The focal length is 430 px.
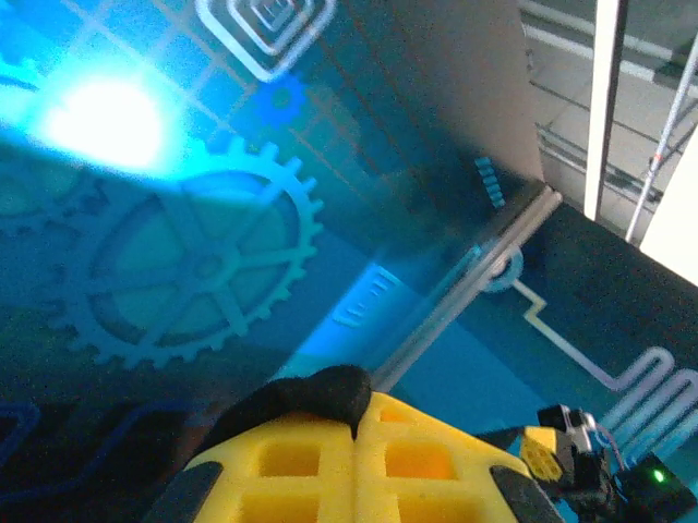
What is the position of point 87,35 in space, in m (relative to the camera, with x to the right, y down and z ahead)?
(-0.158, -0.137, 0.254)

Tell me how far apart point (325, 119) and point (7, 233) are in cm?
27.5

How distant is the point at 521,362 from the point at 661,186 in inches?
120.06

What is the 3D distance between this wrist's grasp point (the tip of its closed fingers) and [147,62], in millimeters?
289

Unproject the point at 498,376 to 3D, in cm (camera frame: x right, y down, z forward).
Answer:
(30.4, 23.4, 85.8)

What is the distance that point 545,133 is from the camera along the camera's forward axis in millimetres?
3895

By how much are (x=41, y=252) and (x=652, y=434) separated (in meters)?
0.907

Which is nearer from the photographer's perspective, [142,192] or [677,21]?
[142,192]

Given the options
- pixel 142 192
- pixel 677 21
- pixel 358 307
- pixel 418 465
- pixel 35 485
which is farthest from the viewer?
pixel 677 21

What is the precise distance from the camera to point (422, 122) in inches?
20.04

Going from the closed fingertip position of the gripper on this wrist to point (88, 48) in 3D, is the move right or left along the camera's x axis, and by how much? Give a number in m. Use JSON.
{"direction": "left", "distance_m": 0.162}

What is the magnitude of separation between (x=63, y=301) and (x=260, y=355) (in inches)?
11.75

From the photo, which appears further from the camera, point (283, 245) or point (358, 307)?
point (358, 307)

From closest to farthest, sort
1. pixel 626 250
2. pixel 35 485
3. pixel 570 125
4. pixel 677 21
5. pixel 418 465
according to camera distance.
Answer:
pixel 418 465 < pixel 35 485 < pixel 626 250 < pixel 677 21 < pixel 570 125

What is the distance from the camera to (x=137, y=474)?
1.970 ft

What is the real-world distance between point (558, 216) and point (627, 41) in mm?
2240

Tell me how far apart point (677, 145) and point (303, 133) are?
10.398ft

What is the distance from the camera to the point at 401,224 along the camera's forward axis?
24.85 inches

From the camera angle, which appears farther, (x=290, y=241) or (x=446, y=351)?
(x=446, y=351)

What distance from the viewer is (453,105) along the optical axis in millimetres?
525

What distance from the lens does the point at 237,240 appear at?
0.443 m

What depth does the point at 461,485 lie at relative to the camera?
0.190ft

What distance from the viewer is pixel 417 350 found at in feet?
3.060

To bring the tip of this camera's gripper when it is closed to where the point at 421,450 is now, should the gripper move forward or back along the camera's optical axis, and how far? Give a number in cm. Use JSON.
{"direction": "back", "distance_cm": 2.3}

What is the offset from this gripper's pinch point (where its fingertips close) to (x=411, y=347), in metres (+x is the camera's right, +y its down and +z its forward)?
(0.137, 0.156, 0.844)

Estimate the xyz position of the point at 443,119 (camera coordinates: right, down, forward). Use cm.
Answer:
(11.9, -17.8, 53.2)

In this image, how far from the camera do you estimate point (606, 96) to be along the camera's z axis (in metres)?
2.265
